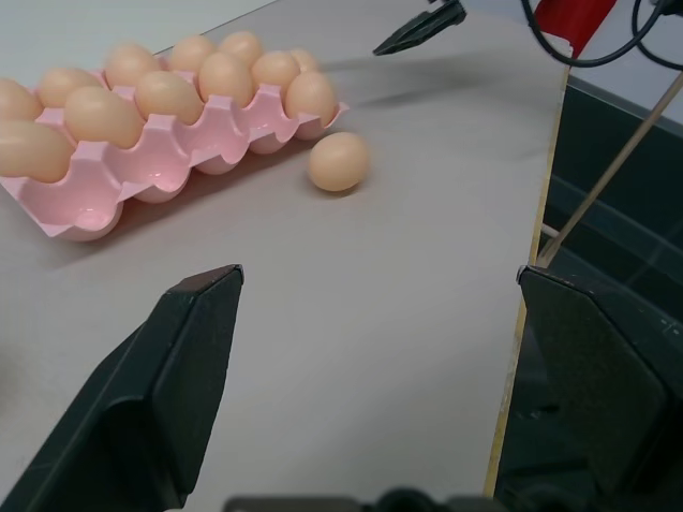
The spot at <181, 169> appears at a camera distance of 0.262 m.
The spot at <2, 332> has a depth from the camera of 0.197 m.
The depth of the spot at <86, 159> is 0.239 m.
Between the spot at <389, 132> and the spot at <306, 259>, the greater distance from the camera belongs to the spot at <389, 132>.
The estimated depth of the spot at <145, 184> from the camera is 0.234 m.
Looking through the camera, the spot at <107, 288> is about 0.222 m away.
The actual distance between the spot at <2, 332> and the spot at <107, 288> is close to 0.048 m.
